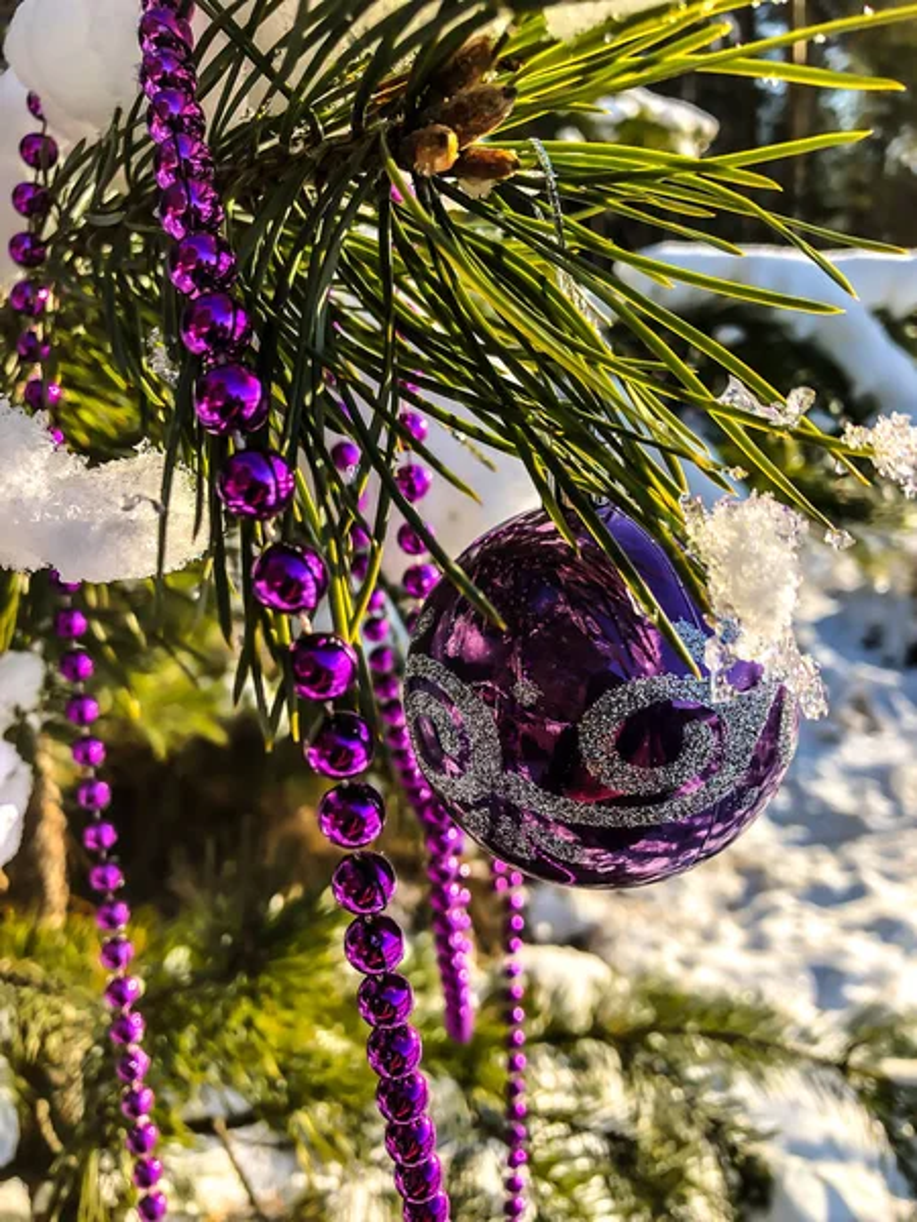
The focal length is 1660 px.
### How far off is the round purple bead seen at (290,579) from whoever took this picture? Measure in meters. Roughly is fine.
Maybe 0.20 meters.

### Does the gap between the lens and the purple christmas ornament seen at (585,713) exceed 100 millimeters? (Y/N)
Y

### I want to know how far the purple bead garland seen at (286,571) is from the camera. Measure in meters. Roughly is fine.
Roughly 0.20 meters from the viewpoint.

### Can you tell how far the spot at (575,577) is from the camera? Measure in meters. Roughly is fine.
0.26 meters.

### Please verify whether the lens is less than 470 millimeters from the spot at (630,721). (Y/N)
Y

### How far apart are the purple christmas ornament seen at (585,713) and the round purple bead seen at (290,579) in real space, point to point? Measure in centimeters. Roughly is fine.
About 7 centimeters.

